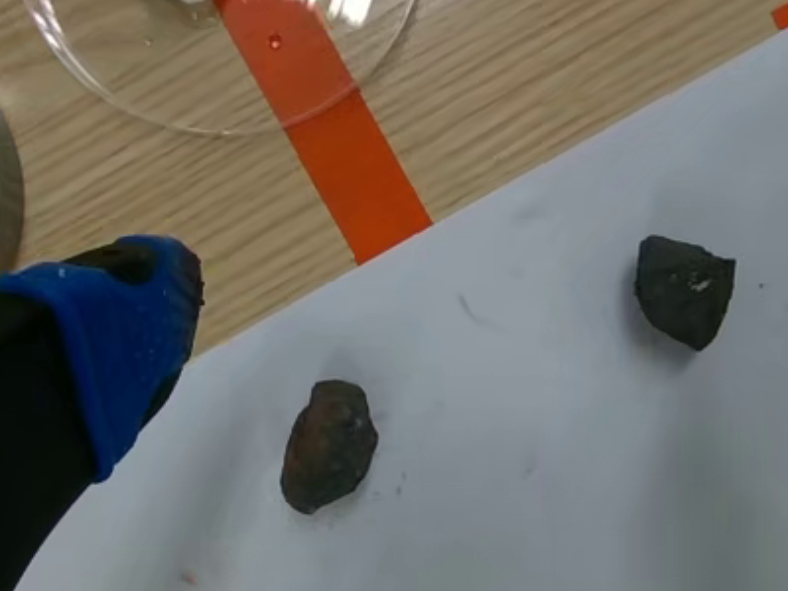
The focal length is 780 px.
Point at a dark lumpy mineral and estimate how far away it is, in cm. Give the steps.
Location: (331, 442)
Edge pixels: (308, 513), (351, 384)
Size in pixels = √((351 − 308)² + (513 − 384)²) = 136 px
Physical size ≈ 3.0 cm
Depth = focal length × physical size ÷ size in pixels = 780 × 3.0 ÷ 136 = 17.2 cm
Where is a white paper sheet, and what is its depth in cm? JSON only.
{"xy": [603, 525], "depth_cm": 18.7}
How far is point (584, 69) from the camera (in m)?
0.183
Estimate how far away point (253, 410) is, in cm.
18.2
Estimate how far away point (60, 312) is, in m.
0.085
